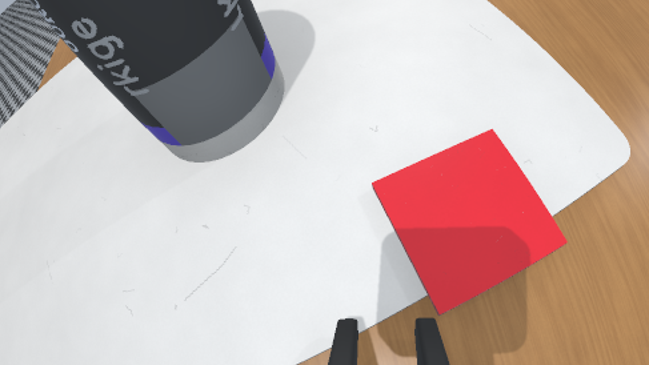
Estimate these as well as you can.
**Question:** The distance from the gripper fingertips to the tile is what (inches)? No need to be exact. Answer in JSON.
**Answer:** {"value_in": 2}

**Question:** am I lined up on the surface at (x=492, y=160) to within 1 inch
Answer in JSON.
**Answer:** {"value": false}

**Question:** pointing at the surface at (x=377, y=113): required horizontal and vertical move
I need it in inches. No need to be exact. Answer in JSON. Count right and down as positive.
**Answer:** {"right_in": 0, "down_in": -2}

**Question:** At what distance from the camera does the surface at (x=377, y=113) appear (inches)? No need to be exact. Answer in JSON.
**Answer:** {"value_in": 6}

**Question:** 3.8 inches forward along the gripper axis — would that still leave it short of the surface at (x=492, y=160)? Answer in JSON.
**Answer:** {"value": false}

